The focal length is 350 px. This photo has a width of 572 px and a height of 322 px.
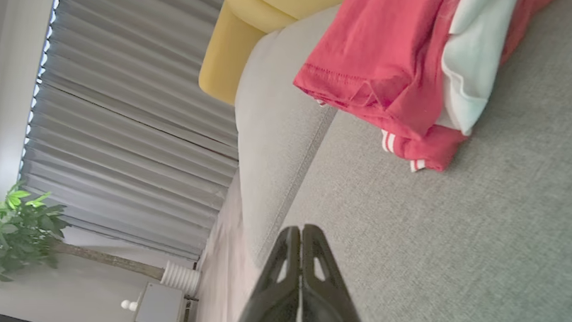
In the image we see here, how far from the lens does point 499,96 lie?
0.17 m

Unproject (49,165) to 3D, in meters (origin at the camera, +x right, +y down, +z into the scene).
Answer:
(-2.443, 0.051, 3.667)

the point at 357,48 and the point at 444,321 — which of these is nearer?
the point at 444,321

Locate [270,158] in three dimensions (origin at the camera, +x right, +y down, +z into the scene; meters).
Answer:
(-0.033, -0.004, 0.725)

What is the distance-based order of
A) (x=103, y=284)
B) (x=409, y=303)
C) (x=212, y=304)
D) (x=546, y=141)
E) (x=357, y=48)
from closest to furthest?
(x=546, y=141)
(x=409, y=303)
(x=357, y=48)
(x=212, y=304)
(x=103, y=284)

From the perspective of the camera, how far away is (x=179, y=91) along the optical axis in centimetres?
362.4

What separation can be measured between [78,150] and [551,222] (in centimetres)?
417.6

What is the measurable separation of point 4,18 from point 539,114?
408.5cm

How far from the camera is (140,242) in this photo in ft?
13.15

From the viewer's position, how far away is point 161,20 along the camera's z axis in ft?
11.29

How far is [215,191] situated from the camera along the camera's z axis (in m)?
3.95

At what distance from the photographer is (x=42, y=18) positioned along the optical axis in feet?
10.73

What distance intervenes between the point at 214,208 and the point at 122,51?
179.9 centimetres

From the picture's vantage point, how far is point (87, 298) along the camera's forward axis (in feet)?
9.86

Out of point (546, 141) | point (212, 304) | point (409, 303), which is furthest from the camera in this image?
point (212, 304)

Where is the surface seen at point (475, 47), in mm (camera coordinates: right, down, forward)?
(88, -52, 166)

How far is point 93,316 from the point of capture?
2834 mm

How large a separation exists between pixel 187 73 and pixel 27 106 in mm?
1544

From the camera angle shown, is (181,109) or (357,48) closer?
(357,48)

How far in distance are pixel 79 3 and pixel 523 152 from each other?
3.98 m

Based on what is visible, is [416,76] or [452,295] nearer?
[452,295]

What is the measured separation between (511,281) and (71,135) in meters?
4.16

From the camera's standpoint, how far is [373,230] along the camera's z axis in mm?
223
